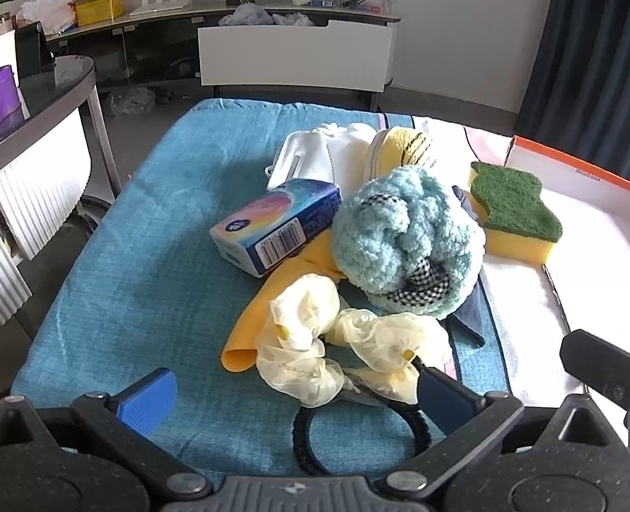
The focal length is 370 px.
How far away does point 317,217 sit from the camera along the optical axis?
23.0cm

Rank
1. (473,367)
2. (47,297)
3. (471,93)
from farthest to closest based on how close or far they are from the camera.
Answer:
(471,93)
(47,297)
(473,367)

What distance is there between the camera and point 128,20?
1054mm

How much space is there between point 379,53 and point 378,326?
111.3 cm

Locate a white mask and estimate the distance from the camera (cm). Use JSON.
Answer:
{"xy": [310, 160], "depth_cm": 30.7}

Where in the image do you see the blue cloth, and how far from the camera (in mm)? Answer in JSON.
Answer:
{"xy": [139, 265], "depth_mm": 242}

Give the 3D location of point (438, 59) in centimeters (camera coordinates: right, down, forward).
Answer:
(54.7, -87.3, 142.7)

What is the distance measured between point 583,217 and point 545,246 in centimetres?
14.0

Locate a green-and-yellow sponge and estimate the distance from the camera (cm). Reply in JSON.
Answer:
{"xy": [513, 212], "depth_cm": 25.7}

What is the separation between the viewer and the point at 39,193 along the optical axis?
43.2 cm

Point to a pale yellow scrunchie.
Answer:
[325, 345]

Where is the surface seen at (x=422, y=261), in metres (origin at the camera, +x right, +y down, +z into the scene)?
(0.053, 0.002, 0.181)

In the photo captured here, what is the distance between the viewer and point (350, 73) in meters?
1.095

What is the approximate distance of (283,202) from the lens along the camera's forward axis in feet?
0.769

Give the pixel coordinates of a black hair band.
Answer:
[360, 438]

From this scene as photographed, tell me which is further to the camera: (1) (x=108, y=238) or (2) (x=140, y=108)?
(2) (x=140, y=108)

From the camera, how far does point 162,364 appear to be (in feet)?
0.605

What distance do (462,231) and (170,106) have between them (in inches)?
59.19

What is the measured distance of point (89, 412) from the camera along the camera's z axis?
3.03 inches

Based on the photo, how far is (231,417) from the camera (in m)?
0.164

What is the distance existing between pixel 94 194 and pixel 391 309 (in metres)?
1.036

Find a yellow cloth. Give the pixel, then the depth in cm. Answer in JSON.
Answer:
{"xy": [259, 317], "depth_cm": 18.1}
